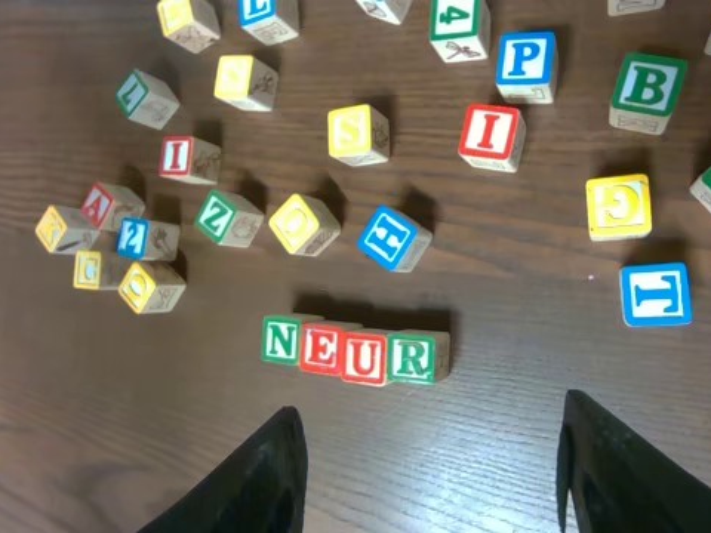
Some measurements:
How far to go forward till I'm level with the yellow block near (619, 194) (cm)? 16.7 cm
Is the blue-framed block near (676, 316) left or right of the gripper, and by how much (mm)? Right: 125 mm
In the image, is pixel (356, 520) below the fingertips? Yes
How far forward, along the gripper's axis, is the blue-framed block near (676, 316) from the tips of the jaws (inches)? 5.2 in
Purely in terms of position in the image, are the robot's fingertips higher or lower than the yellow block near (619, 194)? Lower
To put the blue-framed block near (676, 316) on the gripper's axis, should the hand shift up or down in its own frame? Down
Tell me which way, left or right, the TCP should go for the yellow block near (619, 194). Right
